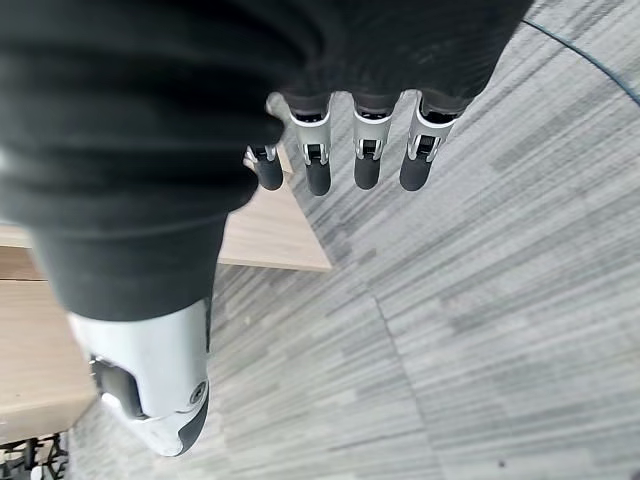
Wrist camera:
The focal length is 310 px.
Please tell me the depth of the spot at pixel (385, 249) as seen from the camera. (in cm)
78.4 centimeters

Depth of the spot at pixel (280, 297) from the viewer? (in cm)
105.4 centimeters

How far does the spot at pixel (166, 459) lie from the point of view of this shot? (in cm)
159.5 centimeters

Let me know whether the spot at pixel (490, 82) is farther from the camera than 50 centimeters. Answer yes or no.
Yes

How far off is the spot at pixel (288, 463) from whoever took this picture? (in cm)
96.6 centimeters

